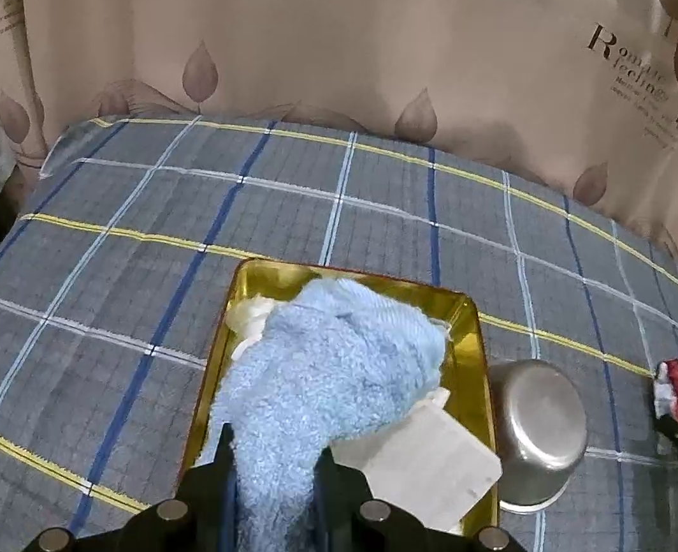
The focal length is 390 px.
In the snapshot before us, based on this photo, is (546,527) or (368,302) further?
(546,527)

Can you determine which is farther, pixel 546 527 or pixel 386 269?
pixel 386 269

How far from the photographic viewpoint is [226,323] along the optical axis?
23.2 cm

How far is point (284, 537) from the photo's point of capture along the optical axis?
8.0 centimetres

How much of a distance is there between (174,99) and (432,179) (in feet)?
1.185

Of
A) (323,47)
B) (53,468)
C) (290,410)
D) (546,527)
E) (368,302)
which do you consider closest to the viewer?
(290,410)

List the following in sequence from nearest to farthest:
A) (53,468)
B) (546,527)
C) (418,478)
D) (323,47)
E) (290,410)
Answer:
1. (290,410)
2. (418,478)
3. (53,468)
4. (546,527)
5. (323,47)

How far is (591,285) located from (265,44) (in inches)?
19.03

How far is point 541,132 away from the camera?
0.448m

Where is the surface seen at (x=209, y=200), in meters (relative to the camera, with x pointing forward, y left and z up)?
(0.369, 0.126, 0.077)

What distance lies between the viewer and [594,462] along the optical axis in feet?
0.854

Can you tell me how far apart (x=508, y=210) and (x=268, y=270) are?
332 millimetres

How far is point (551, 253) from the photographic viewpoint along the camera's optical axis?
42.8cm

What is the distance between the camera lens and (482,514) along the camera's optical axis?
0.186m

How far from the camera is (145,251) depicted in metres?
0.313

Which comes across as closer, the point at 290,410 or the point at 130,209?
the point at 290,410

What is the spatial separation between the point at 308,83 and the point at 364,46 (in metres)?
0.088

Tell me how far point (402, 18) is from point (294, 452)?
443mm

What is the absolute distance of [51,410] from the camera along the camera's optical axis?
20.3 centimetres

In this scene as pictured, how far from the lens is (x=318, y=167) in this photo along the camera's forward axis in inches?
17.03

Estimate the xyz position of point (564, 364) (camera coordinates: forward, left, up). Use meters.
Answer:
(0.323, -0.220, -0.074)

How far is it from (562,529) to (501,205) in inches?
14.32

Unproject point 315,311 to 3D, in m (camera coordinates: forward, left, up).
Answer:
(0.120, 0.007, -0.011)
